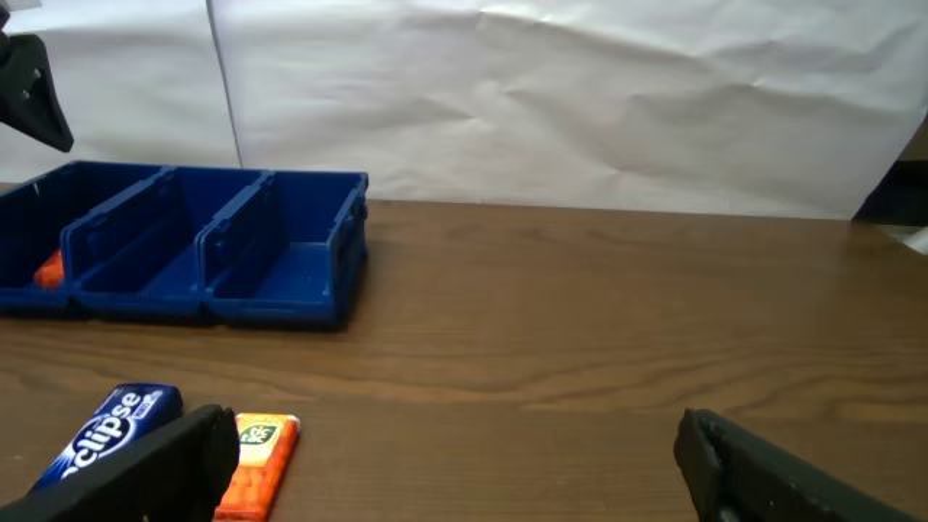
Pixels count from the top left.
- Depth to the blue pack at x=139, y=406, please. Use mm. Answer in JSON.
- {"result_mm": 275}
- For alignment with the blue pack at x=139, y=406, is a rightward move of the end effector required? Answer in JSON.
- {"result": false}
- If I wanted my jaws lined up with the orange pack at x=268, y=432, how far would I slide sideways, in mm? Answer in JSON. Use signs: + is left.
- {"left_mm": 114}
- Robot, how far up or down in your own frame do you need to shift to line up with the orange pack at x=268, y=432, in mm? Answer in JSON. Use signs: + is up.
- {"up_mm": -141}
